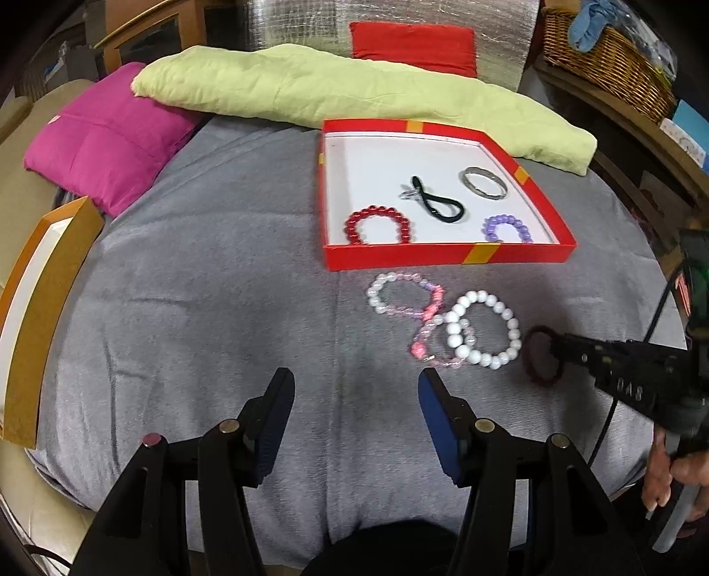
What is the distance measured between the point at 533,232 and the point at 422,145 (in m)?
0.206

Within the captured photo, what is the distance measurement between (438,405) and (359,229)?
19.1 centimetres

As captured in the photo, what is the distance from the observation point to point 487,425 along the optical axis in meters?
0.073

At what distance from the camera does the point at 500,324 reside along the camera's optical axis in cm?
19.7

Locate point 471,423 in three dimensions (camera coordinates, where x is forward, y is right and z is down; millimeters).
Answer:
(76, 38, 39)

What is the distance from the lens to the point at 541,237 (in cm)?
25.2

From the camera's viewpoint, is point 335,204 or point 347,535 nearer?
point 347,535

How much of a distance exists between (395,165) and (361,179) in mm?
56

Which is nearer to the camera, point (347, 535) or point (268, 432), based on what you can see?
point (268, 432)

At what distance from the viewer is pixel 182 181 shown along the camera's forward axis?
29.2 cm

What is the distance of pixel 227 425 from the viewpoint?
73mm

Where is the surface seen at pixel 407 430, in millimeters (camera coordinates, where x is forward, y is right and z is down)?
(159, 35, 81)

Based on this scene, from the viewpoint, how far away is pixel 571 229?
10.89 inches

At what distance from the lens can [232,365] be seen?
17.8cm

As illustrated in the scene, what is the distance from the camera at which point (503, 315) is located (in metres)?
0.197

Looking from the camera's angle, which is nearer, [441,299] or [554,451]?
[554,451]

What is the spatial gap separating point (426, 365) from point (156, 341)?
0.714ft

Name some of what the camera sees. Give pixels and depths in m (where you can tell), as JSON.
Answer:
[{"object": "pink cushion", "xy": [107, 146]}, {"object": "pink-and-clear bracelet", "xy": [406, 295]}, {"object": "purple bracelet", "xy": [506, 227]}, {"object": "green quilt", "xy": [355, 93], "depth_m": 0.318}, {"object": "red bead bracelet", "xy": [379, 222]}, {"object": "red tray", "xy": [448, 256], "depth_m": 0.218}]
